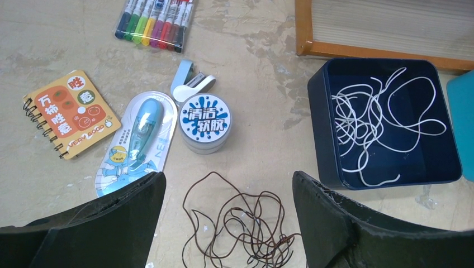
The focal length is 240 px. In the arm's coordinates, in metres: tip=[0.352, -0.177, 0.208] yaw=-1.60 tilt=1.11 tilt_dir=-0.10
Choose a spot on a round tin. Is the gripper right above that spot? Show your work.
Round tin: at (205, 123)
Where the gripper would land: (214, 191)
Error right in the picture ≈ -0.015 m
Error up in the picture ≈ 0.074 m
Picture right, in the arm's axes = (cos(yaw), sin(yaw)) = (cos(-1.60), sin(-1.60)) = (-0.029, -1.000)
Picture up, in the arm's axes = (-sin(yaw), cos(yaw)) = (1.000, -0.029)
Move = error right × picture right + error up × picture up = -0.015 × (-0.029, -1.000) + 0.074 × (1.000, -0.029) = (0.074, 0.013) m
Goal = tip + move = (0.352, -0.177) + (0.074, 0.013) = (0.426, -0.164) m
Length of the move = √(0.074² + 0.013²) = 0.075 m
Lined up (within 0.02 m)? 0.075 ≥ 0.02, so no
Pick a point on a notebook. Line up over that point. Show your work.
Notebook: at (70, 114)
Where the gripper would land: (214, 191)
Error right in the picture ≈ -0.194 m
Error up in the picture ≈ 0.096 m
Picture right, in the arm's axes = (cos(yaw), sin(yaw)) = (cos(-1.60), sin(-1.60)) = (-0.029, -1.000)
Picture up, in the arm's axes = (-sin(yaw), cos(yaw)) = (1.000, -0.029)
Move = error right × picture right + error up × picture up = -0.194 × (-0.029, -1.000) + 0.096 × (1.000, -0.029) = (0.102, 0.191) m
Goal = tip + move = (0.352, -0.177) + (0.102, 0.191) = (0.454, 0.014) m
Length of the move = √(0.102² + 0.191²) = 0.217 m
Lined up already (within 0.02 m)? 0.217 ≥ 0.02, so no
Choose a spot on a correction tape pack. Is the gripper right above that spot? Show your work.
Correction tape pack: at (137, 142)
Where the gripper would land: (214, 191)
Error right in the picture ≈ -0.103 m
Error up in the picture ≈ 0.060 m
Picture right, in the arm's axes = (cos(yaw), sin(yaw)) = (cos(-1.60), sin(-1.60)) = (-0.029, -1.000)
Picture up, in the arm's axes = (-sin(yaw), cos(yaw)) = (1.000, -0.029)
Move = error right × picture right + error up × picture up = -0.103 × (-0.029, -1.000) + 0.060 × (1.000, -0.029) = (0.063, 0.101) m
Goal = tip + move = (0.352, -0.177) + (0.063, 0.101) = (0.415, -0.076) m
Length of the move = √(0.063² + 0.101²) = 0.119 m
Lined up (within 0.02 m)? 0.119 ≥ 0.02, so no
